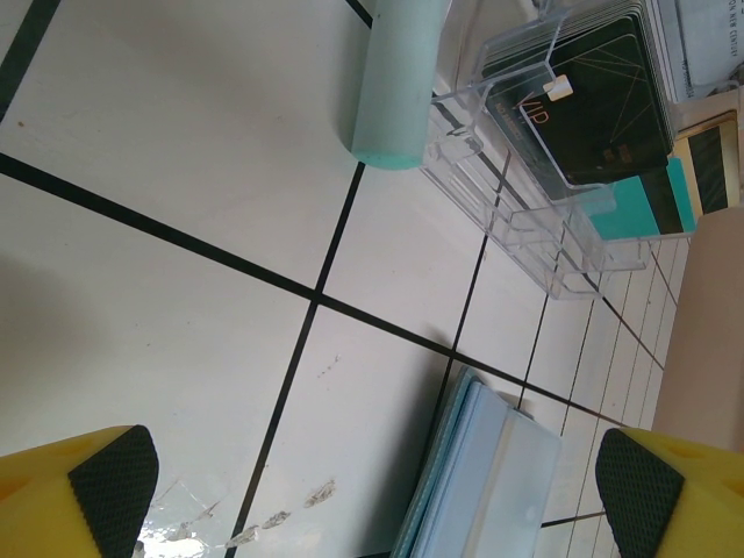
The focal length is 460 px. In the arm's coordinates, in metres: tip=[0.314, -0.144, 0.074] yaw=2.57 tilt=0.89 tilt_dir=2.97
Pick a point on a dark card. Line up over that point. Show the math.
Dark card: at (581, 105)
Where the gripper would land: (210, 374)
Gap right in the image ~ 0.131 m
Gap up in the image ~ 0.089 m
Image right, in the arm's axes = (cos(yaw), sin(yaw)) = (cos(2.57), sin(2.57)) = (-0.841, 0.541)
Image up, in the arm's axes = (-sin(yaw), cos(yaw)) = (-0.541, -0.841)
Move = gap right * image right + gap up * image up = 0.131 * (-0.841, 0.541) + 0.089 * (-0.541, -0.841) = (-0.158, -0.004) m
Target = tip + move = (0.314, -0.144) + (-0.158, -0.004) = (0.156, -0.148) m
Distance to move = sqrt((-0.158)**2 + (-0.004)**2) = 0.158 m
Lined up before moving (within 0.02 m)? 0.158 >= 0.02, so no
